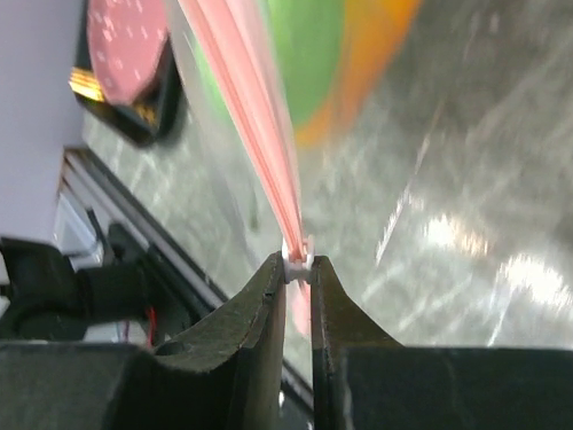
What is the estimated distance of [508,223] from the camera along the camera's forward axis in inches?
8.49

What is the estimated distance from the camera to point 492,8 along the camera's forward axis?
0.717 feet

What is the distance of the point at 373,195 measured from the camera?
0.906 feet

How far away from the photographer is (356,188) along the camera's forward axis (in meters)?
0.285

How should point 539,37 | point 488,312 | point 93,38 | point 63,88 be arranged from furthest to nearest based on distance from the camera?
point 63,88 > point 93,38 > point 488,312 > point 539,37

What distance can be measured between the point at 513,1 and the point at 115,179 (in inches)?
18.69

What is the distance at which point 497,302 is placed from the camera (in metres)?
0.221

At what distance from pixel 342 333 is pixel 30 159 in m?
0.684

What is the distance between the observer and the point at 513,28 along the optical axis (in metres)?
0.211

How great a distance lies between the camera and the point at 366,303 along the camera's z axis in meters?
0.282

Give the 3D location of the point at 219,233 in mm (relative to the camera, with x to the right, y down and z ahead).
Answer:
(-58, 16, 399)

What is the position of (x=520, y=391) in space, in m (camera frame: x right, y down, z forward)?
(0.017, 0.012, 0.031)

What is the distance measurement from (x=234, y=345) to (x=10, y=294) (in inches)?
13.98

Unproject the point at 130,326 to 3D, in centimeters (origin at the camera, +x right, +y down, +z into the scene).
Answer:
(-17.1, 12.2, 50.5)

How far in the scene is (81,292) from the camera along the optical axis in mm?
420

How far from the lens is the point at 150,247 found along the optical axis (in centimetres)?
48.6

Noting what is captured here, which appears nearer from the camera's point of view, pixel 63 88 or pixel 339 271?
pixel 339 271

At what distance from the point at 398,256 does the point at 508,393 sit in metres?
0.239

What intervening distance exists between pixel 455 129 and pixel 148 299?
35.2 cm

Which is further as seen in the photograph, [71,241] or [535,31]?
[71,241]

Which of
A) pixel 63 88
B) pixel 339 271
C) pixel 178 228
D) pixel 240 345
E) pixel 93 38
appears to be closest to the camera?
pixel 240 345

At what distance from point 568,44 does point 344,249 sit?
0.168 m

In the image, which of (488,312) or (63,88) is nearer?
(488,312)
